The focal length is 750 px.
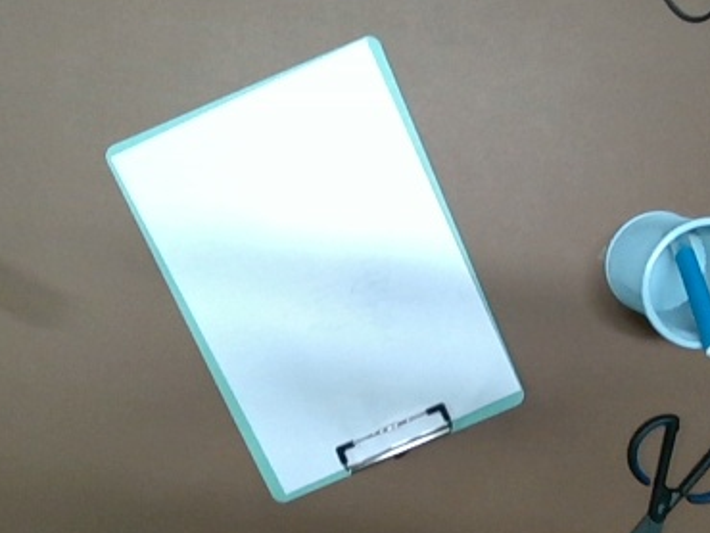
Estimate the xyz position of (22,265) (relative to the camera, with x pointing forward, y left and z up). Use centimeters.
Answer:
(59.8, 25.3, 0.0)

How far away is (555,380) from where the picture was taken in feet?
1.917

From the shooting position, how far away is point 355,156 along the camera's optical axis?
57.2cm

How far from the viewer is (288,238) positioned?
58.2 centimetres

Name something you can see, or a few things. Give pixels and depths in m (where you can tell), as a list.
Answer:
- clipboard (327, 261): 0.582 m
- light-blue mesh cup (634, 269)
- blue marker (701, 300): 0.488 m

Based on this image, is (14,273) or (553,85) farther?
(14,273)

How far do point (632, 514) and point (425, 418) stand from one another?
0.643 feet

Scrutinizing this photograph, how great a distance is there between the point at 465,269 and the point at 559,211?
8.6 cm

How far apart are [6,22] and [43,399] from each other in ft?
0.939

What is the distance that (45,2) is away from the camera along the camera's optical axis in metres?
0.574

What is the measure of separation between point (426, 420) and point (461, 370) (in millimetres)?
49

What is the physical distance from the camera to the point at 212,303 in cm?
59.2

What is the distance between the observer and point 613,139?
0.560 meters

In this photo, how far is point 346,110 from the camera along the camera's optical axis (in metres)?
0.568

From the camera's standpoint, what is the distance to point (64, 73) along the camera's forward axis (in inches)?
22.81

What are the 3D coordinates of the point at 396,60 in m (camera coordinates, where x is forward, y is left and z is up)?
(0.564, -0.032, 0.154)

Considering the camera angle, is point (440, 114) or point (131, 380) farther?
point (131, 380)
